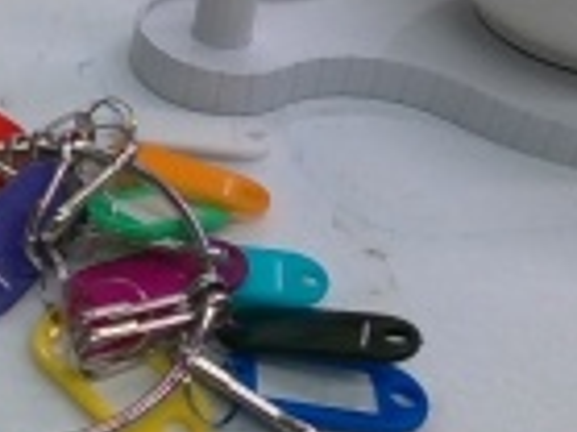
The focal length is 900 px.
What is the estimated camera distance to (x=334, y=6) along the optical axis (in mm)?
332

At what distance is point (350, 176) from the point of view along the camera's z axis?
28.0 cm

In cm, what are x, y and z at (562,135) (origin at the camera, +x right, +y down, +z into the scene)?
(9.0, -2.7, 30.4)

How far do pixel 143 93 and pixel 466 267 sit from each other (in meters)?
0.115

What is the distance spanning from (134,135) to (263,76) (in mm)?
56

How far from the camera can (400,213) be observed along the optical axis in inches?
10.72

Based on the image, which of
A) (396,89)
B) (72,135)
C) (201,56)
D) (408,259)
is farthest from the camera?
(396,89)

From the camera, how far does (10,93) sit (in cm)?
27.6

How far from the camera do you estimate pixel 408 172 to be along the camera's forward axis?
0.288 metres

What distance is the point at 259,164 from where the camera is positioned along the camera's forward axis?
0.275 meters

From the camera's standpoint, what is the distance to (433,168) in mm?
292

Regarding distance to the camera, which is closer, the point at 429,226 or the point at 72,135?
the point at 72,135

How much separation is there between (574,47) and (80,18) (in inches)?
6.76

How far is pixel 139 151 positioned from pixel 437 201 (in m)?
0.093

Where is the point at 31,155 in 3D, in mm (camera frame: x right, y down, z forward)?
(-68, -16, 232)

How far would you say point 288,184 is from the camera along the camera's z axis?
271mm

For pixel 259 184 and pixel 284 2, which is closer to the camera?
pixel 259 184

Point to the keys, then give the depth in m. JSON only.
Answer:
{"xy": [118, 276], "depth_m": 0.213}
